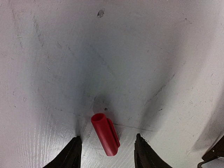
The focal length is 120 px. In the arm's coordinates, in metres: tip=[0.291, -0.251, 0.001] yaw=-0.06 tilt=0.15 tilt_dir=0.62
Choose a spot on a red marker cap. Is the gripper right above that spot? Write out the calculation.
Red marker cap: at (105, 133)
Spot straight below the gripper: (109, 142)
Error right in the image ≈ -0.003 m
Error up in the image ≈ 0.016 m
Image right, in the arm's axes = (cos(yaw), sin(yaw)) = (cos(-0.06), sin(-0.06)) = (0.998, -0.060)
Image up, in the arm's axes = (-sin(yaw), cos(yaw)) = (0.060, 0.998)
Move = error right * image right + error up * image up = -0.003 * (0.998, -0.060) + 0.016 * (0.060, 0.998) = (-0.002, 0.016) m
Goal = tip + move = (0.291, -0.251) + (-0.002, 0.016) = (0.289, -0.235) m
Length of the move = sqrt((-0.002)^2 + 0.016^2) = 0.016 m
Lined up (within 0.02 m)? 0.016 < 0.02, so yes
